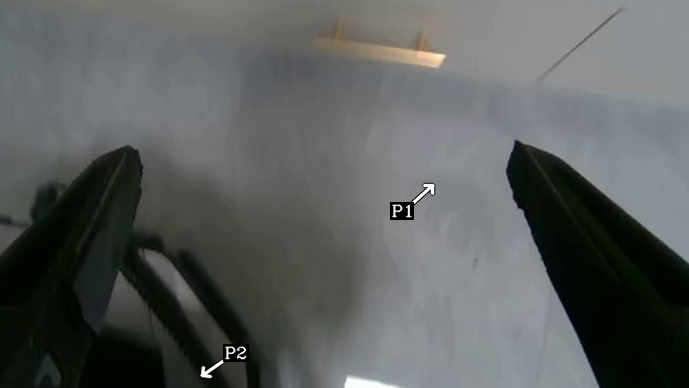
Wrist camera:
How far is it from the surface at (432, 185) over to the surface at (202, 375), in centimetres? 42.0cm.
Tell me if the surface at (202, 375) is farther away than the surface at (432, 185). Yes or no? No.
